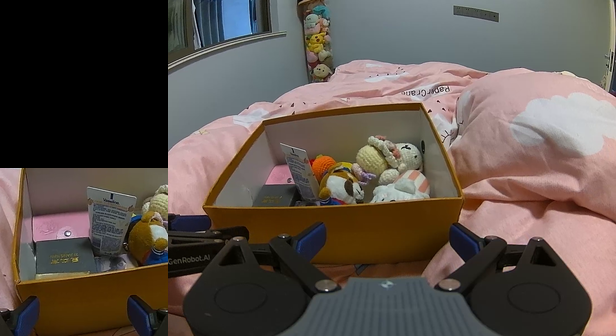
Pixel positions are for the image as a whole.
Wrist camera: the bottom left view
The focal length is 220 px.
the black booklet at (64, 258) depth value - 273 millimetres
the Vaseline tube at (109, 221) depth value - 264 millimetres
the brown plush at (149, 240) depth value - 253 millimetres
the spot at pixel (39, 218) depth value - 349 millimetres
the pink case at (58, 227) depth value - 335 millimetres
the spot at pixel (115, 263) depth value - 285 millimetres
